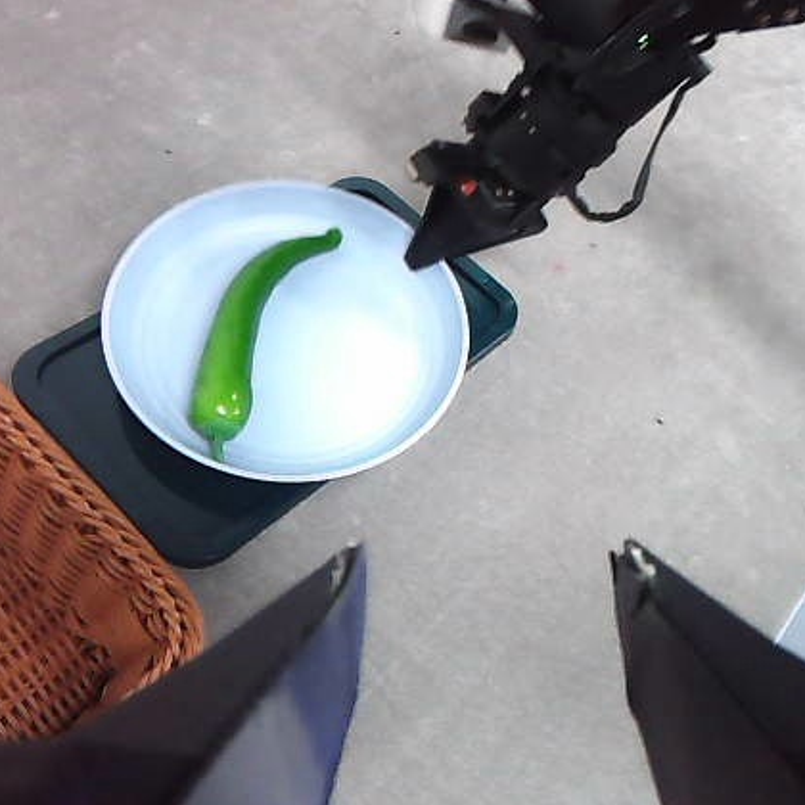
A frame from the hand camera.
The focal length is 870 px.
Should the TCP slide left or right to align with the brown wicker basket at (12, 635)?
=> left
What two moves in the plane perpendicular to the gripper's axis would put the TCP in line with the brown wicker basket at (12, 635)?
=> left 0.219 m; down 0.170 m
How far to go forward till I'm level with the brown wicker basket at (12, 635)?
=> 0.221 m
